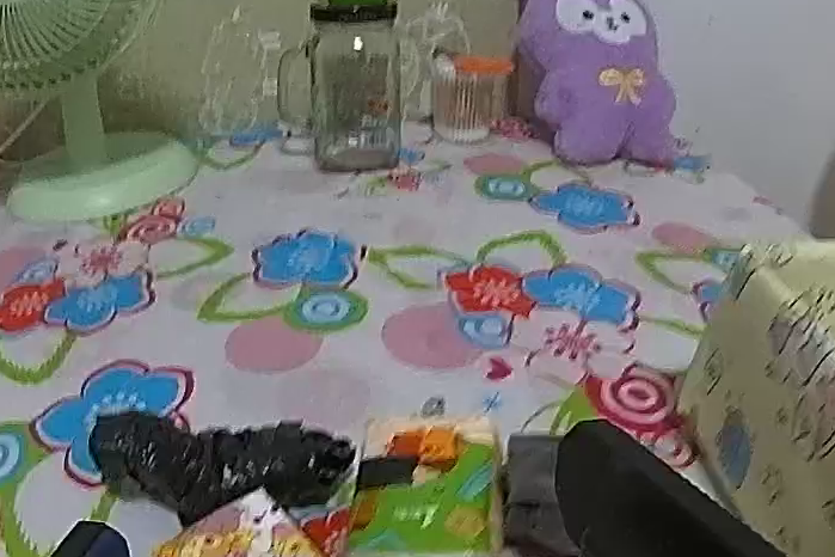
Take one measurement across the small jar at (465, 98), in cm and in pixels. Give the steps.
True span: about 7.2 cm
Edge pixels: (431, 96), (507, 102)
Span in pixels = sqrt((507 - 431)^2 + (102 - 96)^2) = 76 px
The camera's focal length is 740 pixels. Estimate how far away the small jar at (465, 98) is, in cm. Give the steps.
Depth = focal length * true span / span in pixels = 740 * 7.2 / 76 = 70.1 cm
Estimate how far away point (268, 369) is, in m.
0.374
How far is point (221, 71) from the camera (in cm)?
67.6
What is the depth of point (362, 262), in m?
0.471
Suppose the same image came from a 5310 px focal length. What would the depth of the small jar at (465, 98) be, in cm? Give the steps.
Depth = focal length * true span / span in pixels = 5310 * 7.2 / 76 = 503.1 cm
